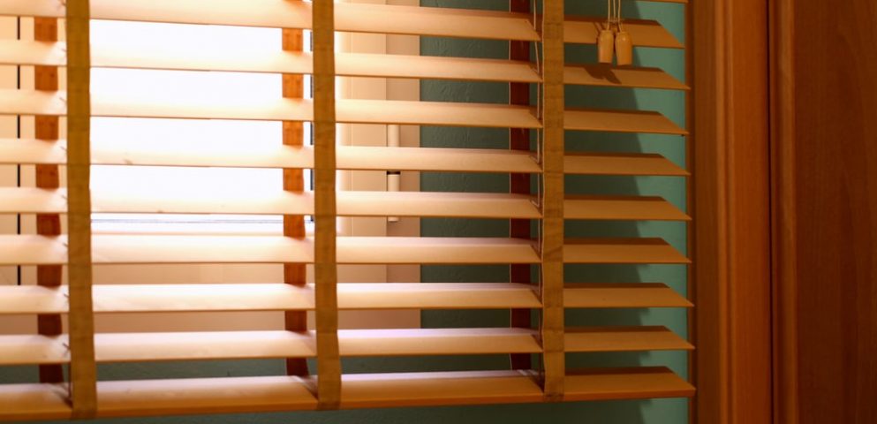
What distance separates the horizontal slat @ (437, 295) from the wooden blind slat @ (622, 251)? Reply in plain English.
Answer: Somewhere around 0.19 m.
